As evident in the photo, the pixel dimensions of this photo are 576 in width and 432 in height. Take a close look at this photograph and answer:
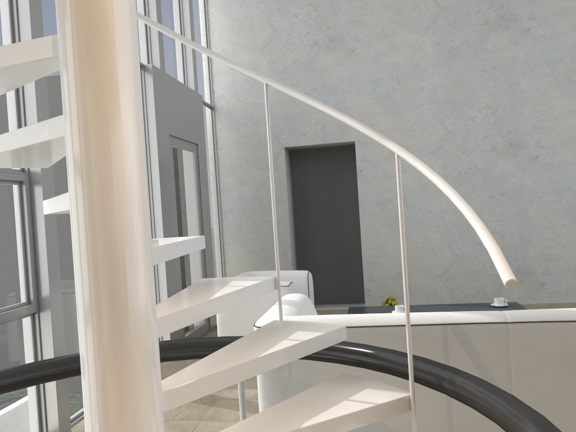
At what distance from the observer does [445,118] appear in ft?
19.8

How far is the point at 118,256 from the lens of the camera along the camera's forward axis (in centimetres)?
124

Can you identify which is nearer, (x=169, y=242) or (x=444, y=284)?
(x=169, y=242)

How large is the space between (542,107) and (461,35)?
1272 millimetres

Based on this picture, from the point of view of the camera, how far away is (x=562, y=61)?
19.0 feet

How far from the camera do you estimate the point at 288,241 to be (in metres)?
6.40

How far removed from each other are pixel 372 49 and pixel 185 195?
295 centimetres

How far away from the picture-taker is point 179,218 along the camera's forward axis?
16.5ft

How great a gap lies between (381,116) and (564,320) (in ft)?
13.6

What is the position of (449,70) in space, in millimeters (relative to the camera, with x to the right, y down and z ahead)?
(1950, -1760, 6014)

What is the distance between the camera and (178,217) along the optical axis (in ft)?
16.4

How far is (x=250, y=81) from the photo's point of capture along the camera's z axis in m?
6.44

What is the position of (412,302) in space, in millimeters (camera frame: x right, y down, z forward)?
(1536, 1072, 6151)

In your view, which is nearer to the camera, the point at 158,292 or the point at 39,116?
the point at 39,116

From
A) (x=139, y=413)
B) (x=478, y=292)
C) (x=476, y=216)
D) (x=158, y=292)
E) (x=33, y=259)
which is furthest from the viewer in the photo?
(x=478, y=292)

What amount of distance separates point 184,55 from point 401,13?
2.69 metres

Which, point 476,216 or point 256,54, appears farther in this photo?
point 256,54

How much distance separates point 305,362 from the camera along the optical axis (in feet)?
8.54

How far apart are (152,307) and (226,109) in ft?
17.9

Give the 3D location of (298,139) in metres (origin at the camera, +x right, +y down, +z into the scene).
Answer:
(0.14, -0.97, 6.35)

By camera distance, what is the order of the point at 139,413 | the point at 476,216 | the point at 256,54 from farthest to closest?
the point at 256,54, the point at 476,216, the point at 139,413

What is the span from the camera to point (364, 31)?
243 inches

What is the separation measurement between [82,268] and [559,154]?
5.94 metres
